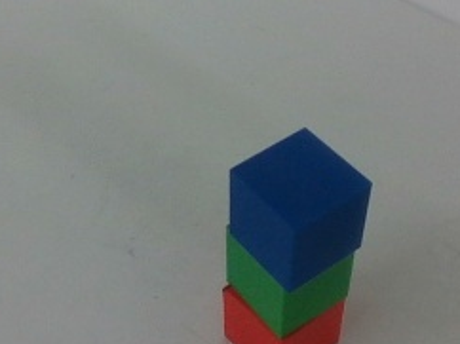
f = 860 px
Planning a pinch grasp on the blue cube near 299,192: how wide is it? A rough figure will do.
Answer:
About 7 cm.
Looking at this photo, what's the depth of the blue cube near 299,192? A rough figure will do.
Answer:
About 42 cm.
How much distance separates the camera from the green cube near 286,308? A rough figure will do.
Answer:
About 45 cm.
